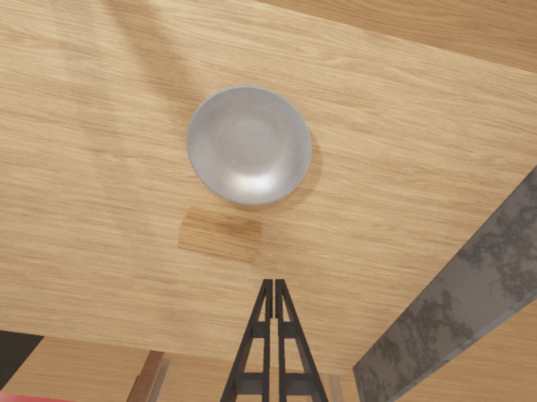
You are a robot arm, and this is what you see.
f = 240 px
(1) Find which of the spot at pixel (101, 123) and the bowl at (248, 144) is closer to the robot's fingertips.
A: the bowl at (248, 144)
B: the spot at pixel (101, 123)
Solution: A
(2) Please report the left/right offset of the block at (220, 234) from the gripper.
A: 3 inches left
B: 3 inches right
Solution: A
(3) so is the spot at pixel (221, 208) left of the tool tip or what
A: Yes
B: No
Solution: A
